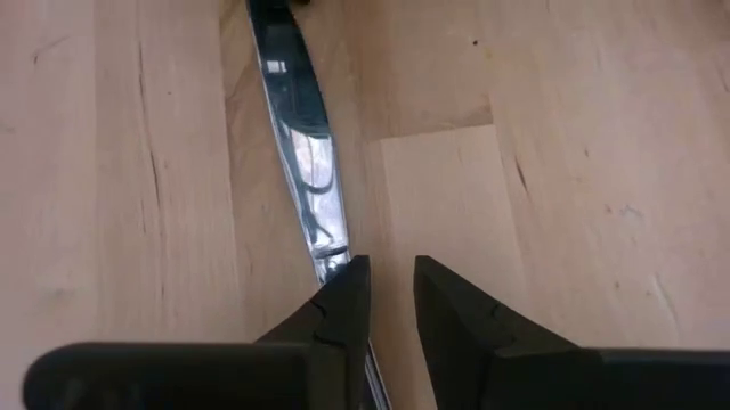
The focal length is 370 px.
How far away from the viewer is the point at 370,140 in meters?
0.127

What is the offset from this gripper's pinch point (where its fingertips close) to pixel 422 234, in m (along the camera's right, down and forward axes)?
(0.009, -0.010, 0.011)

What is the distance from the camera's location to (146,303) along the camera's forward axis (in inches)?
4.62

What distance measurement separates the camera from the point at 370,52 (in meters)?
0.134

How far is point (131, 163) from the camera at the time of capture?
0.127m

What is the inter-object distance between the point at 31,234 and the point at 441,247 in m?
0.137

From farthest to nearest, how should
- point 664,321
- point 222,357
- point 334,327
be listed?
1. point 664,321
2. point 334,327
3. point 222,357

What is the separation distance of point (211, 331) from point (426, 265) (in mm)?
70

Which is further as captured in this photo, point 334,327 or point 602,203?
point 602,203

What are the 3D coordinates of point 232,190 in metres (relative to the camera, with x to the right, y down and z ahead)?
(-0.043, -0.005, 0.123)

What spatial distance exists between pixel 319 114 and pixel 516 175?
2.74 inches

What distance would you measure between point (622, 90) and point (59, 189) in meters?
0.200

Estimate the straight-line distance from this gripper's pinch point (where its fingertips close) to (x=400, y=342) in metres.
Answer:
0.024

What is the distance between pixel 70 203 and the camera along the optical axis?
125mm

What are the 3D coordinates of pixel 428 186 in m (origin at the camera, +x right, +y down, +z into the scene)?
(0.022, -0.007, 0.124)

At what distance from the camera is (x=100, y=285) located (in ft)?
0.393

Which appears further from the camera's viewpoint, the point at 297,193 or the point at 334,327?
the point at 297,193

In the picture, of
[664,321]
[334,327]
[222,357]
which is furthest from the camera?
[664,321]

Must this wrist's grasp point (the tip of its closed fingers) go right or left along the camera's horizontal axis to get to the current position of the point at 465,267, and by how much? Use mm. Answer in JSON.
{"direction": "right", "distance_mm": 23}

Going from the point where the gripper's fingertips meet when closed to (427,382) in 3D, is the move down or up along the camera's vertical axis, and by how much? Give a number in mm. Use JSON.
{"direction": "down", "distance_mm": 35}

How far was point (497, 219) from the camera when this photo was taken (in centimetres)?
12.2

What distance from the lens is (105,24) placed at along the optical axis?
0.138 m

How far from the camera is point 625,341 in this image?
0.378 ft

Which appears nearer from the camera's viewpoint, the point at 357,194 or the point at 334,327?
the point at 334,327

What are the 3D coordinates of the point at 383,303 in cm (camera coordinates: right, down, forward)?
(0.7, 3.0, 11.7)

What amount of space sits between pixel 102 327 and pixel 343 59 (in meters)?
0.120

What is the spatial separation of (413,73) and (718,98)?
10.8 cm
